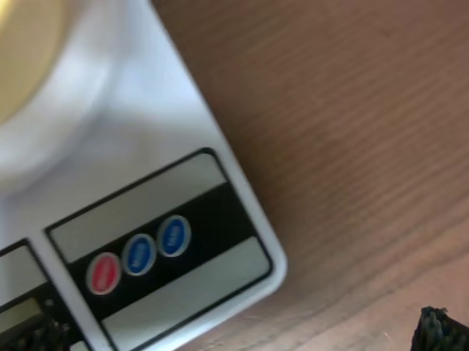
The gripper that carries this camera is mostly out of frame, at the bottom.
Input: Do we move right or left to line up with the white scale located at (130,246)?
Output: Left
Input: How much farther forward along the tool axis is the white scale than the fingertips? No need to be exact.
Output: Around 45 mm
